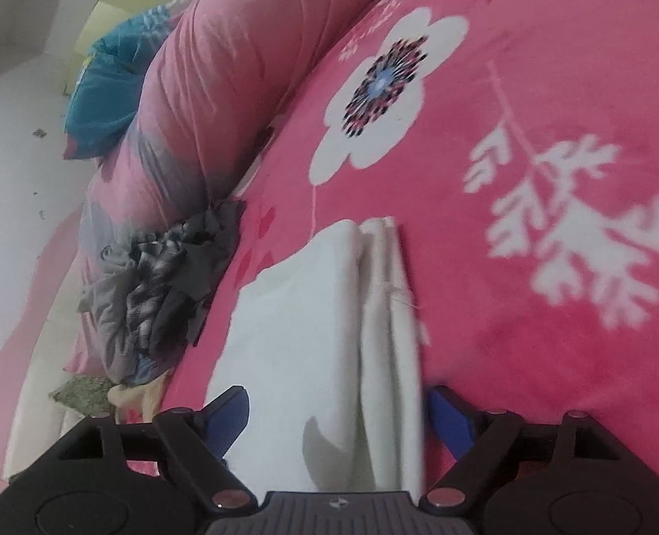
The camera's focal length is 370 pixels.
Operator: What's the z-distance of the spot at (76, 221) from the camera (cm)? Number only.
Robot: 141.6
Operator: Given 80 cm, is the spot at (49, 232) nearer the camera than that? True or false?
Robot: False.
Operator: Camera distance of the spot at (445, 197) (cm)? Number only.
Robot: 19.7
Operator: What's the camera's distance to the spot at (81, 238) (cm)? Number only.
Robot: 74.2
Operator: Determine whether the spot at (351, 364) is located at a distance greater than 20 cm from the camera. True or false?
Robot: False.
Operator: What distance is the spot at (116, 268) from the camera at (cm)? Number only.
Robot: 64.7
